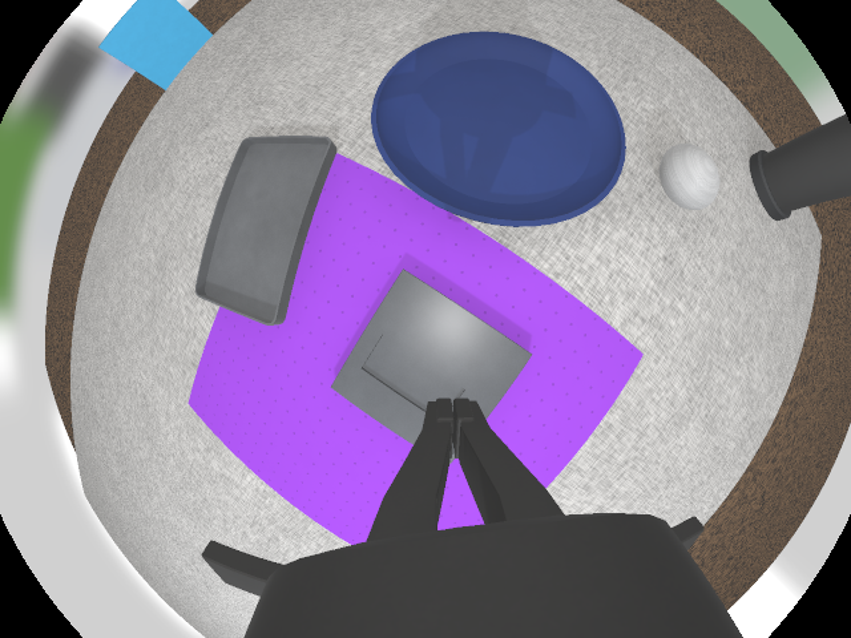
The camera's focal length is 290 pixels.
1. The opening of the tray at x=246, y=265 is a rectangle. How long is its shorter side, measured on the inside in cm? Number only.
10.6
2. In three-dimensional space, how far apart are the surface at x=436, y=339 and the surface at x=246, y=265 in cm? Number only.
17.8
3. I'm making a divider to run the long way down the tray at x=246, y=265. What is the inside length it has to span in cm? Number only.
15.7
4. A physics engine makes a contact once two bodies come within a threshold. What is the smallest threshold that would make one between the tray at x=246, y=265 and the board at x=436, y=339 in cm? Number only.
6.5
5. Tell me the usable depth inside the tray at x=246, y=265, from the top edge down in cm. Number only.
1.2
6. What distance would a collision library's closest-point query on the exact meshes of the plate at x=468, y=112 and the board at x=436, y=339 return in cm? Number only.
4.8
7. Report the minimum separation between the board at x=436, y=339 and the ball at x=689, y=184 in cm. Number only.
17.6
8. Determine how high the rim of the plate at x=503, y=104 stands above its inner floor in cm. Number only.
1.9
